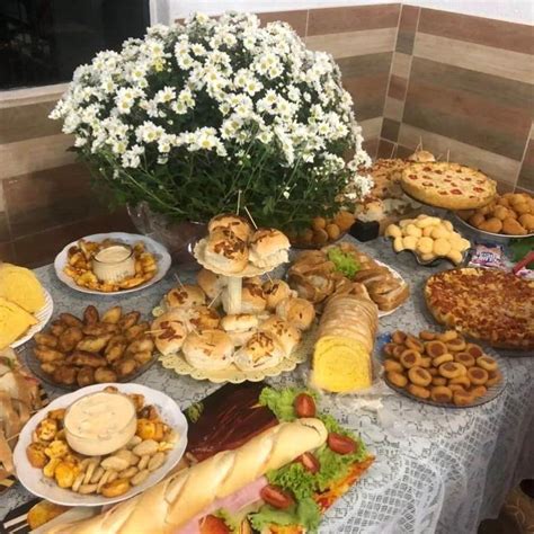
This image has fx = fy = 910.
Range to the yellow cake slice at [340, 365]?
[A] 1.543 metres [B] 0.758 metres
A
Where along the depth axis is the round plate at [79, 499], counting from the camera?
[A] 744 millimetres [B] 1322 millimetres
B
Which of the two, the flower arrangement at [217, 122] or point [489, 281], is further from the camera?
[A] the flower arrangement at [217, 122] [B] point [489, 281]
B
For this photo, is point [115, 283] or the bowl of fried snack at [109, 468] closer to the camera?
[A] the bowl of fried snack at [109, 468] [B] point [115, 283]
A
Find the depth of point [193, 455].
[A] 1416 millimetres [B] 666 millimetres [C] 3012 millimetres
A
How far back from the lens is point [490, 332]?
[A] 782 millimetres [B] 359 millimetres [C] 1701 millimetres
C
